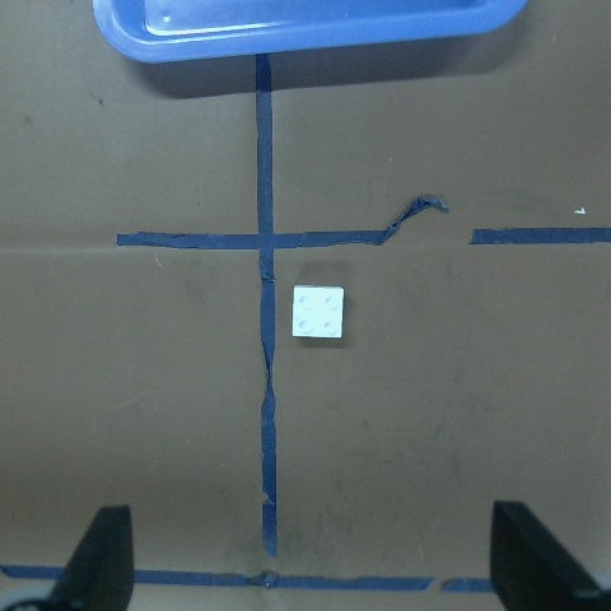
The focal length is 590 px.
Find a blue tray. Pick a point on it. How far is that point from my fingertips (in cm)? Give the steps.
Where the fingertips would meet: pixel (308, 518), depth ~ 16.0 cm
Blue tray: pixel (150, 31), depth ~ 38.5 cm
Forward = object depth - fingertip depth = 38.5 - 16.0 = 22.5 cm
Right of the fingertips ~ -8.6 cm
Down from the fingertips ~ -23.6 cm
Total distance = sqrt(forward**2 + right**2 + down**2) = sqrt(22.5**2 + (-8.6)**2 + (-23.6)**2) = 33.7 cm
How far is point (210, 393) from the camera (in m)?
0.407
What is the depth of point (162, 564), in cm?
42.0
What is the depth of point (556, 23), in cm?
37.0
